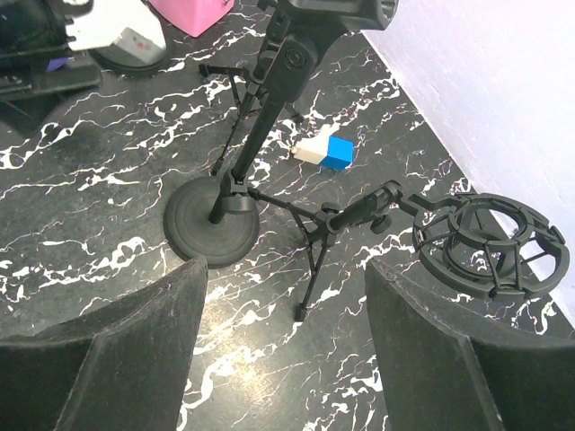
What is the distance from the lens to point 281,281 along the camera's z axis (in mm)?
447

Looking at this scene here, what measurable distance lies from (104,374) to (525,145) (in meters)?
0.616

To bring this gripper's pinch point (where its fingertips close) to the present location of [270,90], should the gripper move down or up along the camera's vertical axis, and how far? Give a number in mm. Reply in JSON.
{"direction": "up", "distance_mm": 93}

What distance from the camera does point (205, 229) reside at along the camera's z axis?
414mm

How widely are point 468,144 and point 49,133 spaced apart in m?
0.607

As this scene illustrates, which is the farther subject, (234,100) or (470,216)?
(234,100)

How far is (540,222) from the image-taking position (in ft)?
0.794

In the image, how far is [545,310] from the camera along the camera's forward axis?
591mm

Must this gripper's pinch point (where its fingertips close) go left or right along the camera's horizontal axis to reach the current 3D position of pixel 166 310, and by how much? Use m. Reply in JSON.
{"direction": "left", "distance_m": 0.033}

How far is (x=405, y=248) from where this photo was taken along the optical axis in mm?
527

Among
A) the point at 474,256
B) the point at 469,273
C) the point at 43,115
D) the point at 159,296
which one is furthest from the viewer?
the point at 474,256

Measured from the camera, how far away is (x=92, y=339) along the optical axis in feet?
0.214

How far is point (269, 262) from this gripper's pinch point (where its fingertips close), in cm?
30.2

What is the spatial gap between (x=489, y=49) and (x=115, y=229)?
1.816ft

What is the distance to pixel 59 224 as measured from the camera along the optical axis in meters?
0.379

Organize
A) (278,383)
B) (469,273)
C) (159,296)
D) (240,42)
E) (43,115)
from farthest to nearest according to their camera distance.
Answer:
1. (240,42)
2. (278,383)
3. (43,115)
4. (469,273)
5. (159,296)

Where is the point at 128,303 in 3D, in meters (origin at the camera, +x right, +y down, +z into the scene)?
(-0.043, 0.023, 0.094)

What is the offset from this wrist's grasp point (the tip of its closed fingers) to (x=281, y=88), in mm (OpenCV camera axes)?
(-2, -92, 46)

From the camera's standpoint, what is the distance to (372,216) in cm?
32.9

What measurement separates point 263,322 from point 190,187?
0.612ft

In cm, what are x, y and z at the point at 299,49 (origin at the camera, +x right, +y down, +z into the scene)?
(0.6, -8.2, 16.9)

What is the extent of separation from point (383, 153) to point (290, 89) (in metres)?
0.402

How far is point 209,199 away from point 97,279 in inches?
5.94

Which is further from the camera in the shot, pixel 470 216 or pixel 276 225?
pixel 276 225

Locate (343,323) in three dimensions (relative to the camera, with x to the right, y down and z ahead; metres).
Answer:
(0.073, 0.137, 0.459)

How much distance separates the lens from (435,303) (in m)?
0.093

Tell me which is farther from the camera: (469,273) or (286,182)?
(286,182)
